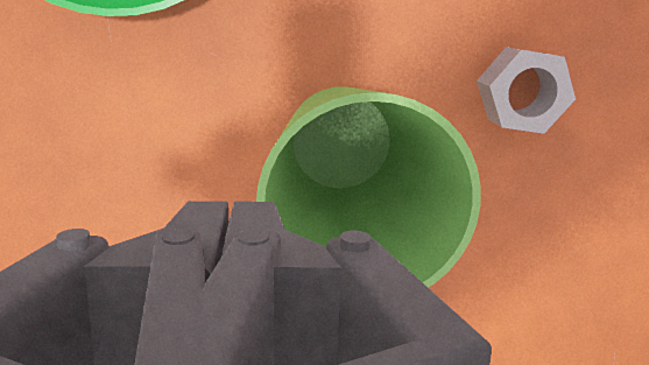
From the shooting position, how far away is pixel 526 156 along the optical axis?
1.056 ft

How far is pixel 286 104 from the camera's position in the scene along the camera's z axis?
0.997 feet

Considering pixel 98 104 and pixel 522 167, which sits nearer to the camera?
pixel 98 104

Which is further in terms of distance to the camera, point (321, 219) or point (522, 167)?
point (522, 167)

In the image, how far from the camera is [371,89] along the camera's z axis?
1.000ft

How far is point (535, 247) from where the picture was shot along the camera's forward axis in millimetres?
339

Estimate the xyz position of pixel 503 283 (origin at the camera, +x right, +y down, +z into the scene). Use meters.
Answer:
(0.104, 0.059, 0.344)

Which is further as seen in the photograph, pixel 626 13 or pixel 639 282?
pixel 639 282

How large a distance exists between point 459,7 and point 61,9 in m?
0.198

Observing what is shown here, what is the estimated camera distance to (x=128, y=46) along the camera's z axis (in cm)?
29.0

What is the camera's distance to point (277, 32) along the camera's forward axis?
0.293 metres

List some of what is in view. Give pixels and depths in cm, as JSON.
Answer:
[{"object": "cup", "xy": [375, 177], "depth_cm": 31.0}, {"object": "nut", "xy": [545, 99], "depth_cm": 30.2}]

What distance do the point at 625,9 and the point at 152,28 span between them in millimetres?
241

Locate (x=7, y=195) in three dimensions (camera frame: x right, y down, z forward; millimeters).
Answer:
(-169, 7, 307)

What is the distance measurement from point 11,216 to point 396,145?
0.686 ft

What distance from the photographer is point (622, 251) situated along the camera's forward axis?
34.3cm

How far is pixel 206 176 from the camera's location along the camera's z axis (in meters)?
0.312

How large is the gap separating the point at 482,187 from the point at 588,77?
3.11 inches
